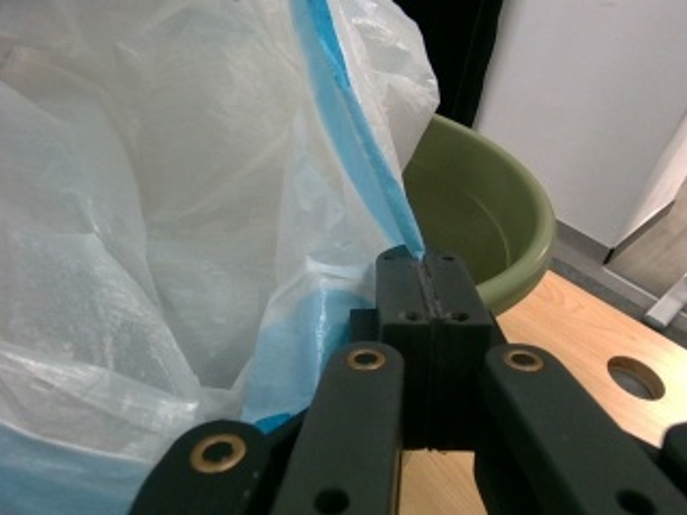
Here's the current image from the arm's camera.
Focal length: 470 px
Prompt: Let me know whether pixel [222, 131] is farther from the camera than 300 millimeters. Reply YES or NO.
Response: NO.

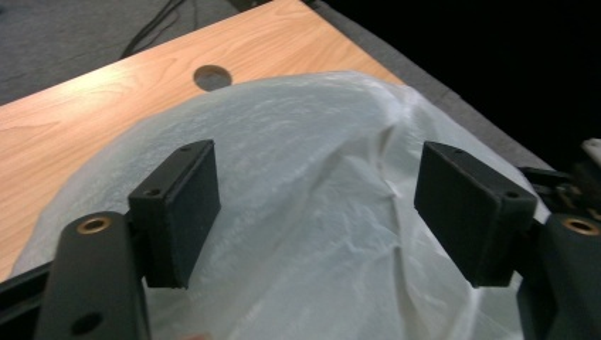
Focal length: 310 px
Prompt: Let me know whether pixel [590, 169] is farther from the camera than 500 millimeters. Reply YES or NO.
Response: NO.

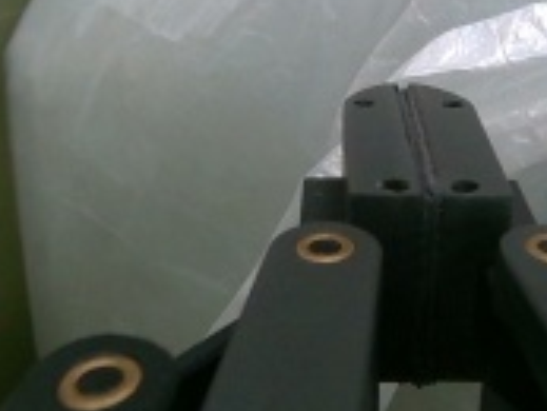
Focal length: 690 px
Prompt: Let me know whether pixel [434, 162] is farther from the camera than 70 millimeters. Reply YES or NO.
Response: YES.

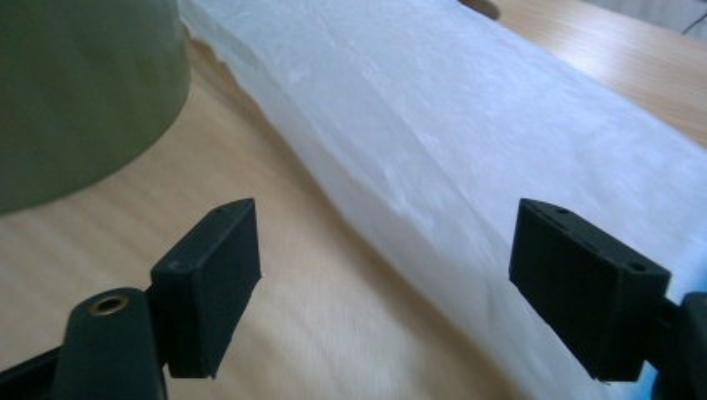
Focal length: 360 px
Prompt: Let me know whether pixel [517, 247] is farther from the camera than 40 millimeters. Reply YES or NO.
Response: YES.

